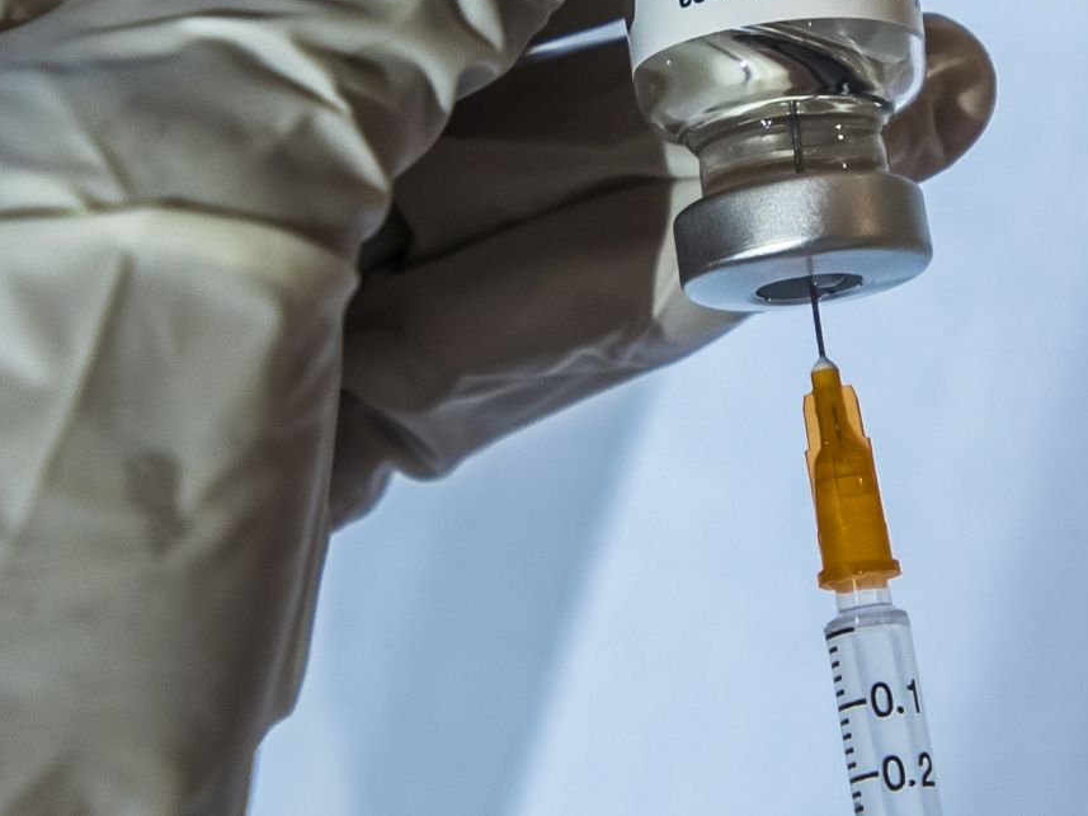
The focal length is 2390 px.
Taking its longest dimension, the grey cap at [801, 240] measures about 1.9 cm.
The direct distance between the grey cap at [801, 240] and the vaccine vial at [786, 10] works out to 1.8 cm.
The grey cap at [801, 240] has a depth from the camera of 18.4 cm.
